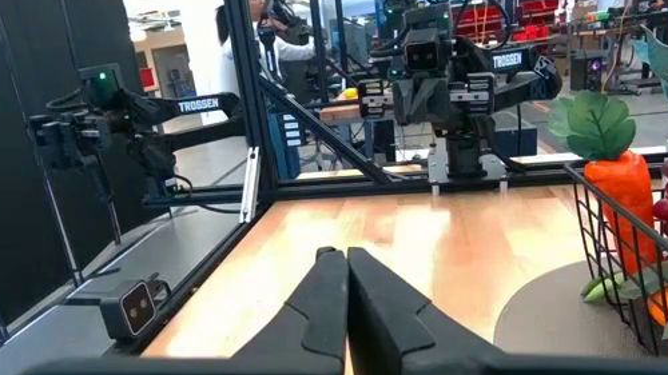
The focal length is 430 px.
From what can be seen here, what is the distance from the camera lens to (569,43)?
17.145ft

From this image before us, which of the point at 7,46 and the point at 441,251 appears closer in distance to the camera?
the point at 441,251

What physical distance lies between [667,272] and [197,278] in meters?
0.477

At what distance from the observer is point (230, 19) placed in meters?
0.752

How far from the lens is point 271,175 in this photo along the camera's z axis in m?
0.830

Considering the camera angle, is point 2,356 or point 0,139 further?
point 0,139

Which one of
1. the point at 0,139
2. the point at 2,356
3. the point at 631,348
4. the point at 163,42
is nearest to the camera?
the point at 631,348

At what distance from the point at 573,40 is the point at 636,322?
5.760 m

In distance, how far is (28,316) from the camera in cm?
200.1

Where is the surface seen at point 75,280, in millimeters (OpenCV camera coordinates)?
(-1477, 533, 2337)

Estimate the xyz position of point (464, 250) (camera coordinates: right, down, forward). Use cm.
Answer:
(16.0, 7.9, 55.5)

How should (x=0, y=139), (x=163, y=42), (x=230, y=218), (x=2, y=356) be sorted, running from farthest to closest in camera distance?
(x=163, y=42) > (x=0, y=139) > (x=2, y=356) > (x=230, y=218)

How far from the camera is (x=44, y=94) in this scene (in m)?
2.253

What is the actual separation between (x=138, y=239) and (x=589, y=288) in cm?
290.5

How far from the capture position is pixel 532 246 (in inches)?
21.33

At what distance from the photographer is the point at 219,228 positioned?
784 mm

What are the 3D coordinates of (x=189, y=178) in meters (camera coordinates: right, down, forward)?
(-0.328, -0.021, 0.958)

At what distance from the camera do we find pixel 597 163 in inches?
14.32

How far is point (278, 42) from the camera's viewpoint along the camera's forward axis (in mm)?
2811

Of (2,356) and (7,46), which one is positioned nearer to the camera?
(2,356)

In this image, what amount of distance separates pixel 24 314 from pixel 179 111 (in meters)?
1.834

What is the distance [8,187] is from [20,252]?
1.080 ft

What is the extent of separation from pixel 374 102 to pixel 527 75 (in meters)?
0.345
